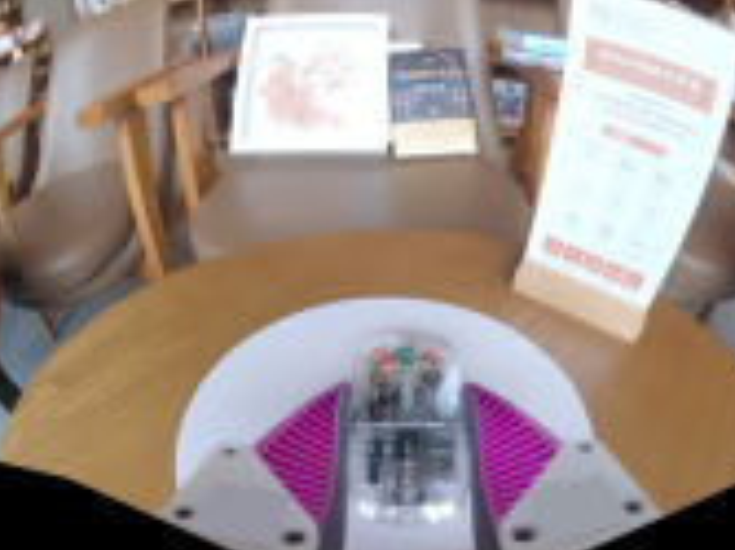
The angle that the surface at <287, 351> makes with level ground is 1°.
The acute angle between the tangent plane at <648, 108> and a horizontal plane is 89°.
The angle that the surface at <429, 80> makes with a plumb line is 38°.
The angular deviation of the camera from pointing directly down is 47°.
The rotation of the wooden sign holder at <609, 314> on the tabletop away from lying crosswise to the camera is 39°.
